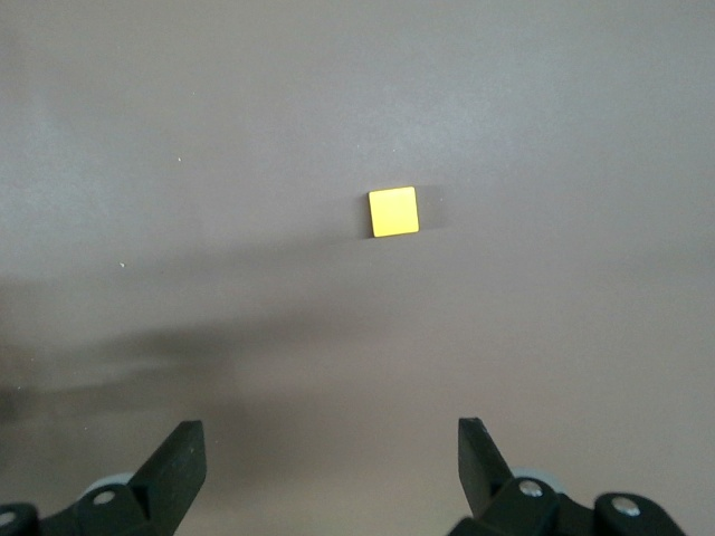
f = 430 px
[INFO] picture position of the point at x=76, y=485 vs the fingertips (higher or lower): lower
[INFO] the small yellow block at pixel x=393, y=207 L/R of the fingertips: right
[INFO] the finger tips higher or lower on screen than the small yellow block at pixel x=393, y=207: lower
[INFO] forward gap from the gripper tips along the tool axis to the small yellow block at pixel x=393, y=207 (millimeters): 355
